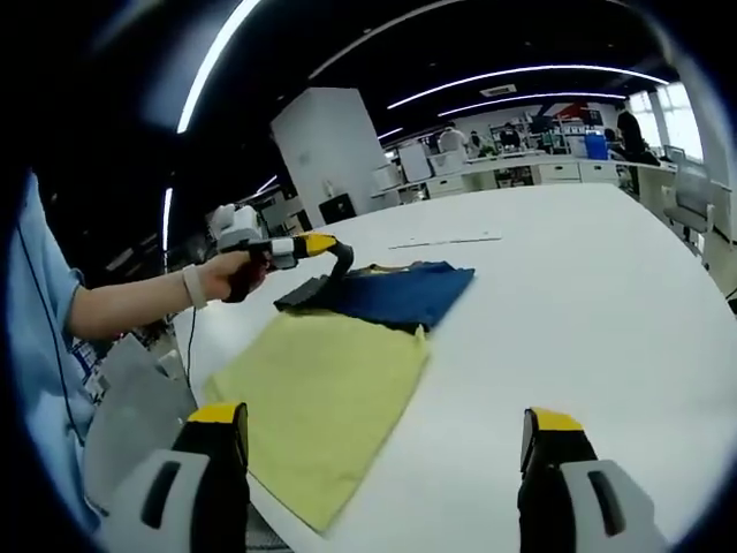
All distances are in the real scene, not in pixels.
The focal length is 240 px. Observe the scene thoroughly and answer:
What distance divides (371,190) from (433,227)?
8.844ft

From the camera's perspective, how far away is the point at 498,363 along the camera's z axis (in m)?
0.207

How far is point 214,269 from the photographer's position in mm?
281

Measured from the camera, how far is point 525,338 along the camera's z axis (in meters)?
0.218

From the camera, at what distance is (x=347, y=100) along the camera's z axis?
2648 mm

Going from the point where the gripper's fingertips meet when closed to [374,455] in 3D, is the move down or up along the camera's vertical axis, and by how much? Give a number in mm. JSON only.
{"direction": "down", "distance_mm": 77}

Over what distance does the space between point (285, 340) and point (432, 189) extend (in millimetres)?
2340

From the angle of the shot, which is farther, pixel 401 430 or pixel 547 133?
pixel 547 133

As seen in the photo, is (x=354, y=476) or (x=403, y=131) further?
(x=403, y=131)

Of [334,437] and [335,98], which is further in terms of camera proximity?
[335,98]

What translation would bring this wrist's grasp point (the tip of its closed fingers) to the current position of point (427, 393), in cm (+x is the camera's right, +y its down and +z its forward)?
(3.2, 3.6, 8.2)

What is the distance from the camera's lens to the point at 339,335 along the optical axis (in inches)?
13.48

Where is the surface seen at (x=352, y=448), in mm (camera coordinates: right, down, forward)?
(-24, 133, 178)

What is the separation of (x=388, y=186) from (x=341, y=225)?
1.613 metres

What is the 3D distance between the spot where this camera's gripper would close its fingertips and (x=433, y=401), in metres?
0.089

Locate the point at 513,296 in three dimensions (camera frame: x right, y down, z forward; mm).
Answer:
(170, 3, 282)

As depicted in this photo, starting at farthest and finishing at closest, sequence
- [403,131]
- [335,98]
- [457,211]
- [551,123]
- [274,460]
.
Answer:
[403,131] > [551,123] > [335,98] > [457,211] > [274,460]

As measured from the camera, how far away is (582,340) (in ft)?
0.583

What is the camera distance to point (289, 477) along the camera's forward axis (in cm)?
16.2

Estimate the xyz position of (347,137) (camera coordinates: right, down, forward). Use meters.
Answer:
(-0.458, -2.120, 2.761)

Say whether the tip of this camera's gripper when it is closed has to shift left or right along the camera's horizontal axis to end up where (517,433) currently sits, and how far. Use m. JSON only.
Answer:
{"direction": "right", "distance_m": 0.091}

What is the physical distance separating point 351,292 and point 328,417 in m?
0.261

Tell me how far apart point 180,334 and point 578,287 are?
45.82 inches

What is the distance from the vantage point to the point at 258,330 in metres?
0.472

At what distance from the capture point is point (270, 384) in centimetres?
29.4

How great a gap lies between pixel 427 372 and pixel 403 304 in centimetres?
13.1

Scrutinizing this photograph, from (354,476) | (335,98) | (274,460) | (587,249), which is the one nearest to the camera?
(354,476)
